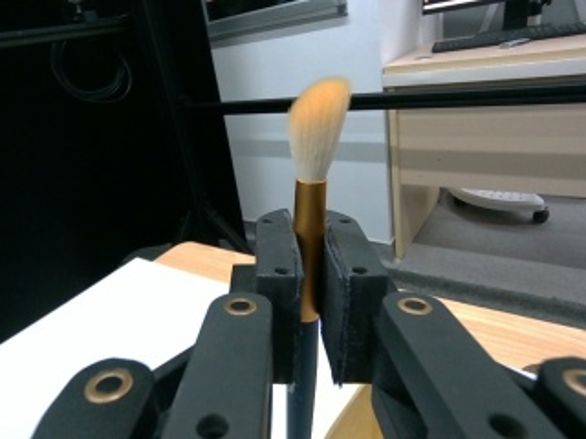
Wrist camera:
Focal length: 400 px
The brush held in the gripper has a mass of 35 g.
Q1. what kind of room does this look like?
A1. an office or lab

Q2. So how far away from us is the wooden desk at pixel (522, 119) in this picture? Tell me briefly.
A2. Close to 1.20m.

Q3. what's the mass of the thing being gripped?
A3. 35 g

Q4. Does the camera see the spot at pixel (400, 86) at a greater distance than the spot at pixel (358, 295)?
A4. yes

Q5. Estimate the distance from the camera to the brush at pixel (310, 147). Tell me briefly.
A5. 0.09m, roughly.

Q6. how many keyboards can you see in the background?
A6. There is one keyboard.

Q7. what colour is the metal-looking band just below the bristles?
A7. It's a coppery gold.

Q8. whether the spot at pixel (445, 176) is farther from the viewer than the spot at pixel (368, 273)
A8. yes

